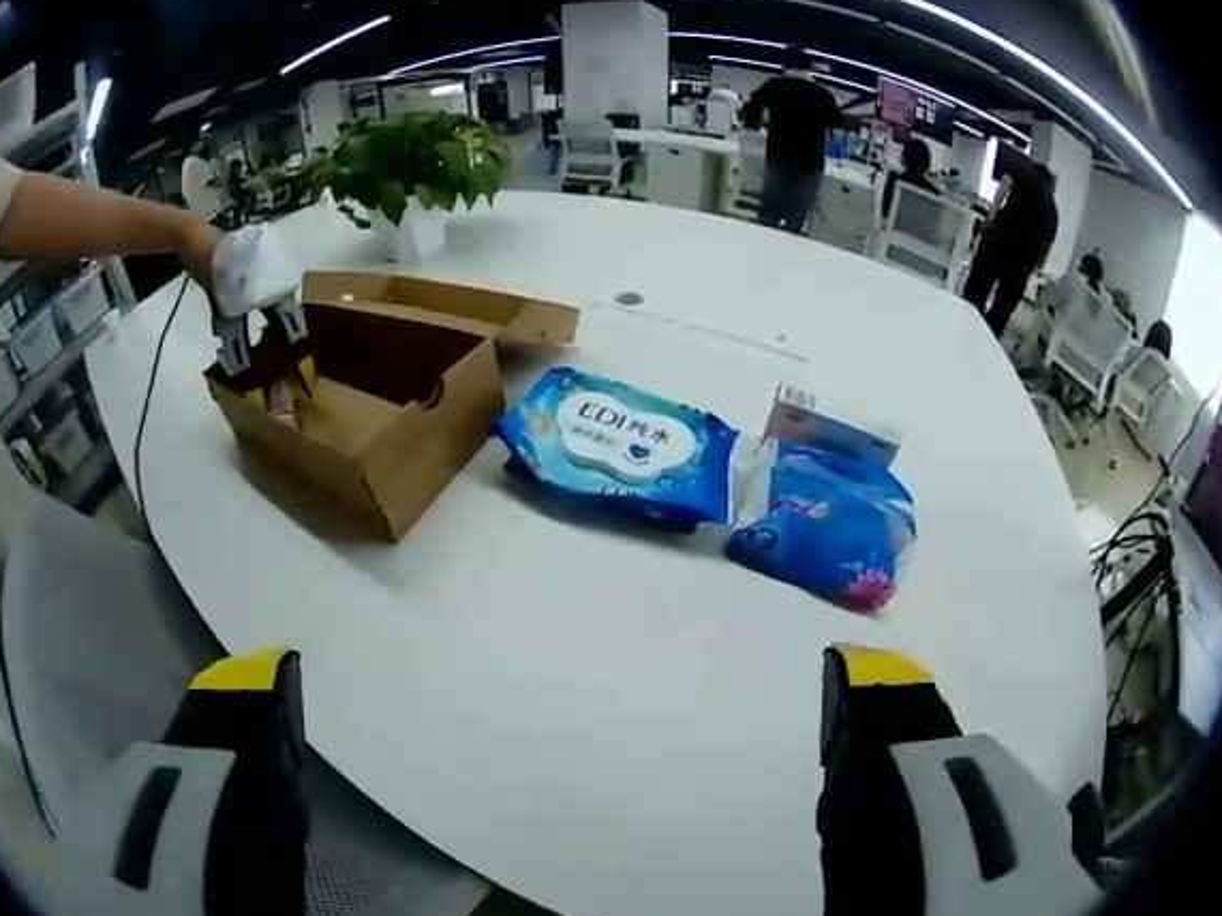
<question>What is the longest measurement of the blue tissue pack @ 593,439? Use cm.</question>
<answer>Somewhere around 17.4cm.</answer>
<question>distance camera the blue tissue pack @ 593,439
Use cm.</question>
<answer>About 33.8cm.</answer>
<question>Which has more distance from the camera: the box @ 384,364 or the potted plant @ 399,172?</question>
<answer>My answer is the potted plant.</answer>
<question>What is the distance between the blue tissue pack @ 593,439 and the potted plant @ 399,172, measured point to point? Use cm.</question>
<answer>They're about 60.8cm apart.</answer>
